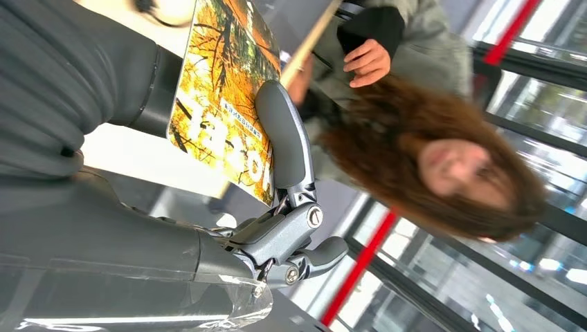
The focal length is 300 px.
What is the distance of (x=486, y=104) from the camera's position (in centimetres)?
97.9

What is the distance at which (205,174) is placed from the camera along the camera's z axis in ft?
1.900

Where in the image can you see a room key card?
[221,96]
